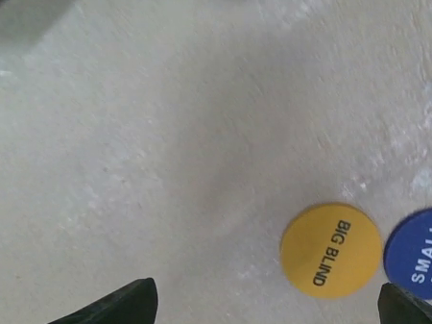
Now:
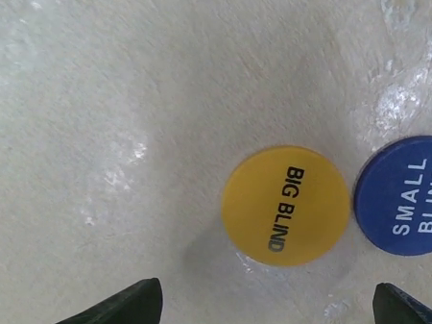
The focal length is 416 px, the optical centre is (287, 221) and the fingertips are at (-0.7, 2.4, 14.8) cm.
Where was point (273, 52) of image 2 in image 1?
[341, 134]
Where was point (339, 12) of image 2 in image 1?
[393, 112]
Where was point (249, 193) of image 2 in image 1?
[304, 237]
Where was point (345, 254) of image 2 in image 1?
[370, 293]
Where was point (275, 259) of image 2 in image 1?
[315, 291]
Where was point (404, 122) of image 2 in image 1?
[430, 196]
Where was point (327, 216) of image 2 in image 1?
[363, 261]
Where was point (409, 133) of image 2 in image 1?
out of view
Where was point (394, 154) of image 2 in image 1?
[419, 219]
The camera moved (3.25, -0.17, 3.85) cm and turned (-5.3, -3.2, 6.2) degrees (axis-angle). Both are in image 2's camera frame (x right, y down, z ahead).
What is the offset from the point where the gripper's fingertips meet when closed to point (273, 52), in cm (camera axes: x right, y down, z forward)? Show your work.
Same point in image 1: (341, 134)
Lens distortion: small
Corrected for the turn = (341, 134) rotated by (5.3, 3.2, -6.2) degrees = (354, 85)
Disparity in x = 354 − 273 = 81 px
Pixels from centre = 354 − 287 = 67 px
Depth = (focal length × move right − pixels from centre × move ahead) / disparity = (416 × 3.25 − 67 × 3.85) / 81 = (1352 − 257.95) / 81 = 1094.05 / 81 = 13.5 cm
Right of the camera = (x − centre x) × depth / focal length = (273 − 287) × 13.5 / 416 = -0.5 cm
Down from the camera = (y − centre y) × depth / focal length = (52 − 221) × 13.5 / 416 = -5.5 cm
Offset = (right, down, depth) − fingertips = (-0.5, -5.5, 13.5) − (-0.7, 2.4, 14.8) = (0.2, -7.9, -1.3) cm
If I closed now, would that point be between the fingertips? no
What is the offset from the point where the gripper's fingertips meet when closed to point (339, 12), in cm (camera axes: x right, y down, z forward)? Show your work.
Same point in image 1: (393, 112)
Lens distortion: small
Corrected for the turn = (393, 112) rotated by (5.3, 3.2, -6.2) degrees = (407, 55)
Disparity in x = 407 − 339 = 68 px
Pixels from centre = 407 − 287 = 120 px
Depth = (focal length × move right − pixels from centre × move ahead) / disparity = (416 × 3.25 − 120 × 3.85) / 68 = (1352 − 462) / 68 = 890 / 68 = 13.1 cm
Right of the camera = (x − centre x) × depth / focal length = (339 − 287) × 13.1 / 416 = 1.6 cm
Down from the camera = (y − centre y) × depth / focal length = (12 − 221) × 13.1 / 416 = -6.6 cm
Offset = (right, down, depth) − fingertips = (1.6, -6.6, 13.1) − (-0.7, 2.4, 14.8) = (2.3, -9.0, -1.7) cm
If I closed now, would that point be between the fingertips? no
